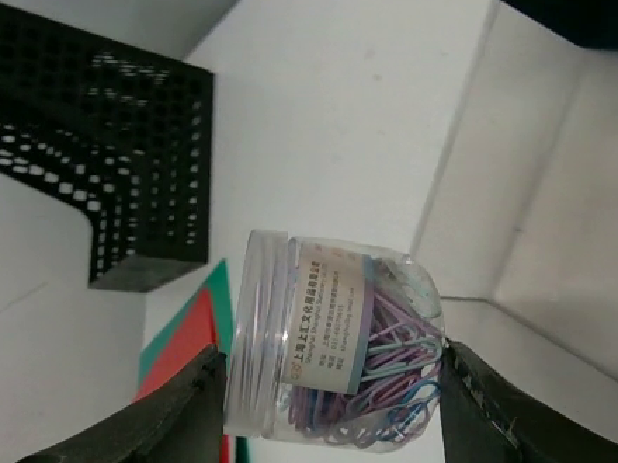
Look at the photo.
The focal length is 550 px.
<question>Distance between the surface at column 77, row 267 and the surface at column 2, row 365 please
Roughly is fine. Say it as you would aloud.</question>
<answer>one hundred eighty-six millimetres</answer>
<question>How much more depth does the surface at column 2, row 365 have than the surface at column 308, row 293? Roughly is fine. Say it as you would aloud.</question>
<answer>seven hundred sixteen millimetres</answer>
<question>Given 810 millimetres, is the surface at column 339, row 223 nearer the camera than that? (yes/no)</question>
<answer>yes</answer>
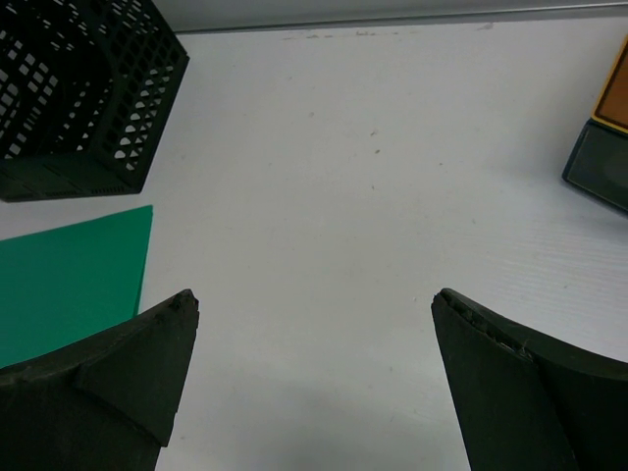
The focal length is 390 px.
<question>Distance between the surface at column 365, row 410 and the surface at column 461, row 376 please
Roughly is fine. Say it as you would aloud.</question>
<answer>two hundred sixteen millimetres</answer>
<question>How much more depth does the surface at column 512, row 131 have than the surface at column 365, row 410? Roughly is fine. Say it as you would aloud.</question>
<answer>seventy-four millimetres</answer>
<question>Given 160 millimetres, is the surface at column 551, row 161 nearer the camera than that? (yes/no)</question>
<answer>no</answer>
